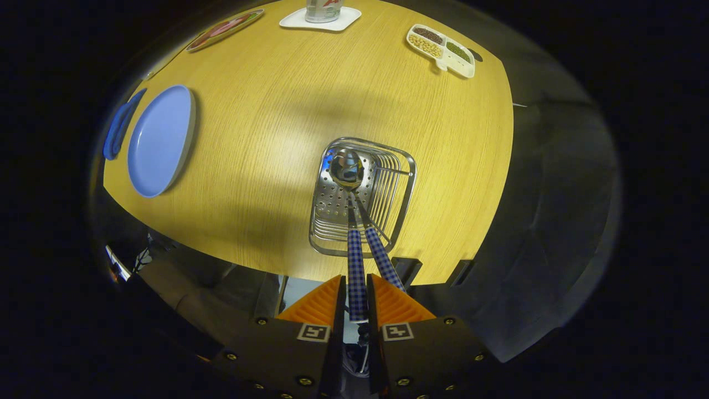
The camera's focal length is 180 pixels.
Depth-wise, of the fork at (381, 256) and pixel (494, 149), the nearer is the fork at (381, 256).
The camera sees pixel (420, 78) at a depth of 8.0 inches.
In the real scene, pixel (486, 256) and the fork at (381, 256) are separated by 13.0 inches, point to point.
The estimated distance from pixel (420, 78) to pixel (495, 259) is 17.0 inches.
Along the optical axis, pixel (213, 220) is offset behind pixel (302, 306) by 4.5 inches.
